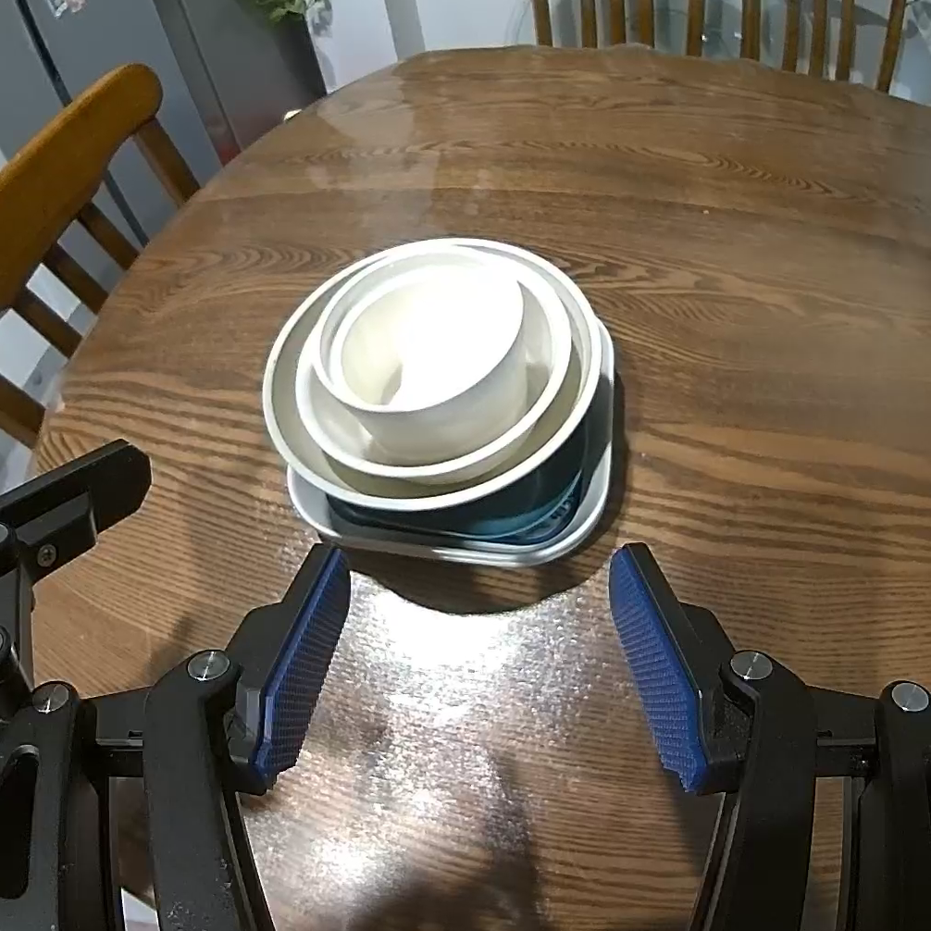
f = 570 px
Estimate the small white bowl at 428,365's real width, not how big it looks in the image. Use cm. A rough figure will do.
Approximately 8 cm.
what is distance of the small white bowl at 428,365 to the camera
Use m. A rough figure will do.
0.24 m.
